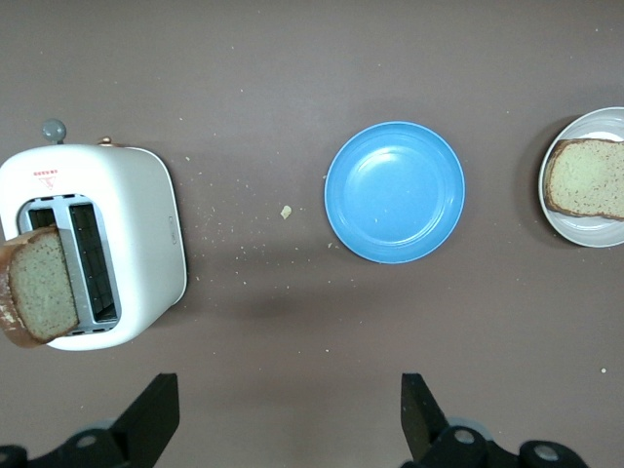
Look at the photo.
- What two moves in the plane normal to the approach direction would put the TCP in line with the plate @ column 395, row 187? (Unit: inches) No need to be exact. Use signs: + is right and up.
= 5, 4
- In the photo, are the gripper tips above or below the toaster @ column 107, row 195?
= below
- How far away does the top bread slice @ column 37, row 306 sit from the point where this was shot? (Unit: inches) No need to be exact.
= 14
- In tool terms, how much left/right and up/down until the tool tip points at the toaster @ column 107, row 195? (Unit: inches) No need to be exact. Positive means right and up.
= -8, 3
